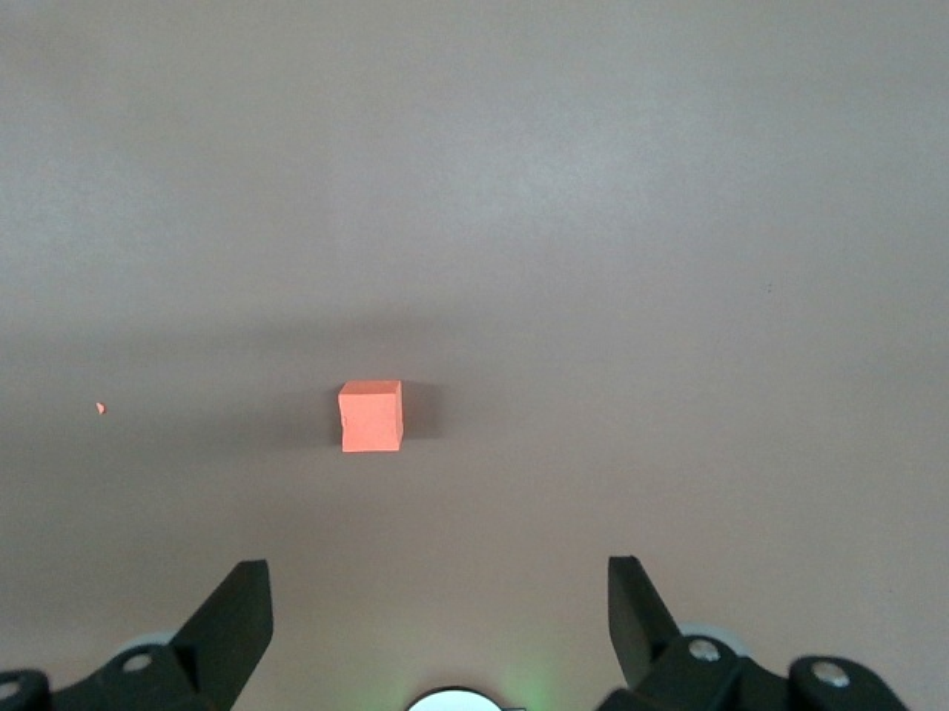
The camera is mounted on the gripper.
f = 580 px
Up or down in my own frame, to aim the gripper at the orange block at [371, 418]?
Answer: down
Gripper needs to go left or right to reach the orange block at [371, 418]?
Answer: left
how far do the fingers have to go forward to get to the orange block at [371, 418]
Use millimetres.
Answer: 424
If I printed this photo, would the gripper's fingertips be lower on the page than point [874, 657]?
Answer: no
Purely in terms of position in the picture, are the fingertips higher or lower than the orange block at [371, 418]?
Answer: lower
